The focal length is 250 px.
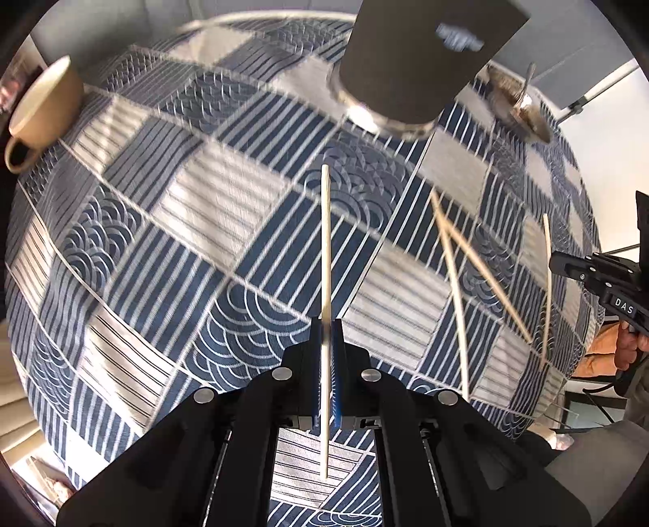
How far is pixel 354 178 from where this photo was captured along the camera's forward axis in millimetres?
188

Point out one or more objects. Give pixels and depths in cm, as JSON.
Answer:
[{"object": "desk", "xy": [211, 211], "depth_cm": 16.1}]

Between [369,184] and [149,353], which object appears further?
[369,184]

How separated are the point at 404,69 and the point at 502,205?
186 mm

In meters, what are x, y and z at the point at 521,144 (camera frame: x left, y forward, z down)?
(-0.315, 0.266, -0.188)

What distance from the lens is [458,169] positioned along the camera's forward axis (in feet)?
0.71

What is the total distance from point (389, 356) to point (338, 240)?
0.09 m

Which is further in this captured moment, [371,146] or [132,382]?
[371,146]

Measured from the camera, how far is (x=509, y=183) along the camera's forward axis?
23.7 cm

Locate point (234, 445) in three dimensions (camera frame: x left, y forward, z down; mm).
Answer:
(21, 46, 44)

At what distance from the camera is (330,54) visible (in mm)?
210

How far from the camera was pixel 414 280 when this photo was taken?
18.6 centimetres

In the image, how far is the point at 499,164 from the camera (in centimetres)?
23.9

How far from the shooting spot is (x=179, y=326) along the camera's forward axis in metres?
0.14

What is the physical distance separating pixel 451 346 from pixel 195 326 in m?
0.20

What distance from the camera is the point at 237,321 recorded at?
154 millimetres

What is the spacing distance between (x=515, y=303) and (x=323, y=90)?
296 millimetres

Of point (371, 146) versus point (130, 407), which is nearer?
point (130, 407)
